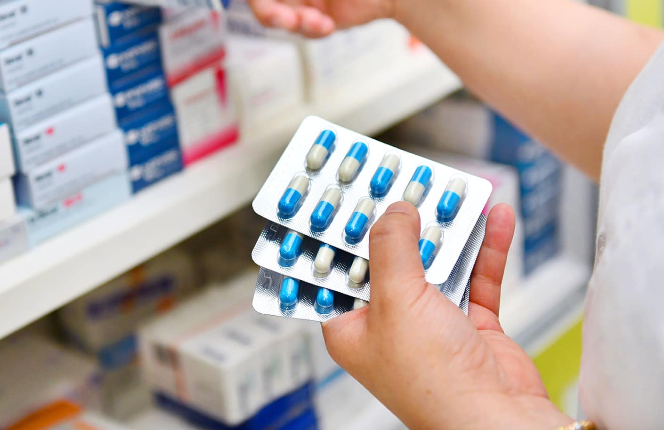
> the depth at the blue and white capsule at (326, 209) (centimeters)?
44.0 cm
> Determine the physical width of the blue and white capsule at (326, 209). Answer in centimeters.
0.8 cm
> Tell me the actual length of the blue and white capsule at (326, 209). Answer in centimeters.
1.9 cm
